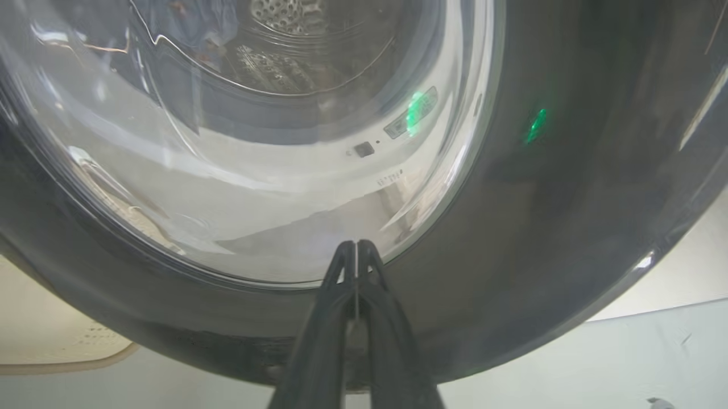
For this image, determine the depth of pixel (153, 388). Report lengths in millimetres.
Depth: 436 millimetres.

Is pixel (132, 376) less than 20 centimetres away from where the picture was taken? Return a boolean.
False

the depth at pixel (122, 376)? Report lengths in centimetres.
About 40.8 centimetres.

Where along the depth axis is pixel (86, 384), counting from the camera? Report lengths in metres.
About 0.367 metres.

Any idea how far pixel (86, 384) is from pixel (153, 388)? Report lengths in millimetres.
About 98 millimetres apart.

